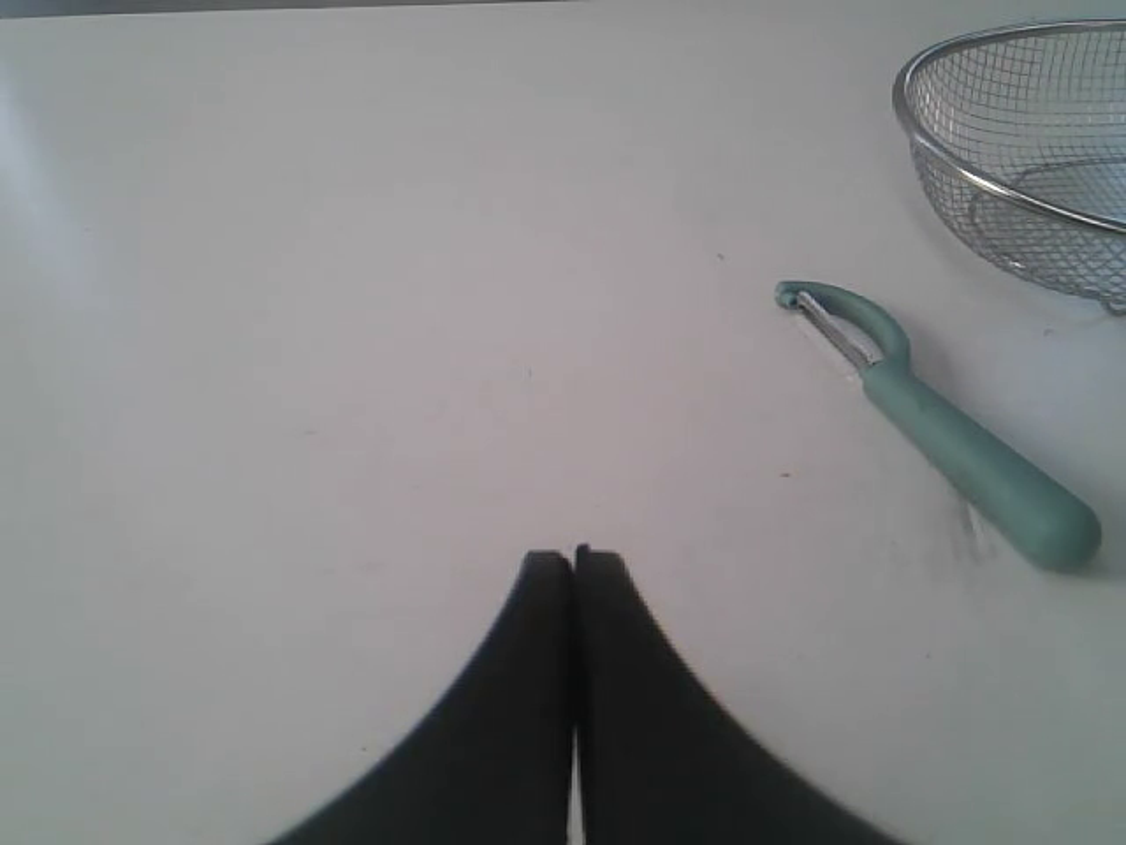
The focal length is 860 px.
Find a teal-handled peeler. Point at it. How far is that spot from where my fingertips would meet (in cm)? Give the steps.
Where the fingertips would meet: pixel (572, 614), depth ≈ 12.0 cm
Teal-handled peeler: pixel (949, 437), depth ≈ 29.3 cm
Ahead = object depth − fingertip depth = 29.3 − 12.0 = 17.3 cm
Right of the fingertips ≈ 12.9 cm
Down from the fingertips ≈ -1.4 cm
Straight-line distance = √(ahead² + right² + down²) = √(17.3² + 12.9² + (-1.4)²) = 21.6 cm
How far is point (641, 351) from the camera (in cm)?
34.9
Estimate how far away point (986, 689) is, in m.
0.24
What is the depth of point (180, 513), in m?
0.28
